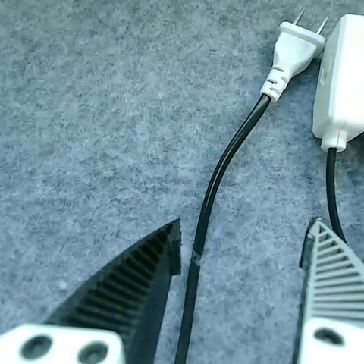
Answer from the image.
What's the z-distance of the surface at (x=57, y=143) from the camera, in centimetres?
17.4 cm

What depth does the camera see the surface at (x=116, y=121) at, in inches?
6.8 in

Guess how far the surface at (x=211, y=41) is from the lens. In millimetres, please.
175 mm

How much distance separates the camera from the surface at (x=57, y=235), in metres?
0.163 m

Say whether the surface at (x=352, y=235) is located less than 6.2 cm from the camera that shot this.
no

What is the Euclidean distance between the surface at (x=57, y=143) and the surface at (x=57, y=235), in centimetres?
4.6 cm

